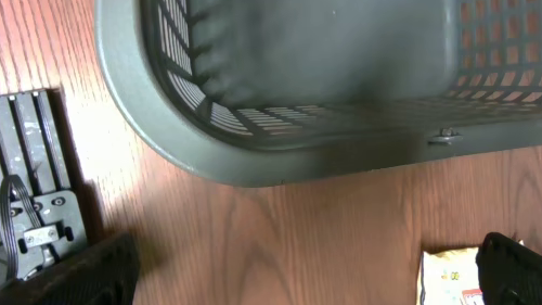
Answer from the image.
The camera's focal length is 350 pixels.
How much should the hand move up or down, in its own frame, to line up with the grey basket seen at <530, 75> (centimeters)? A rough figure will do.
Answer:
down 5 centimeters
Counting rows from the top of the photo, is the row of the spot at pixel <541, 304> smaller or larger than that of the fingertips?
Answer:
larger
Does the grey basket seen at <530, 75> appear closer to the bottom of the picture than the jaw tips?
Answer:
no
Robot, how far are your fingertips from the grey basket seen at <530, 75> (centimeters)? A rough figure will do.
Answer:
~40 centimeters
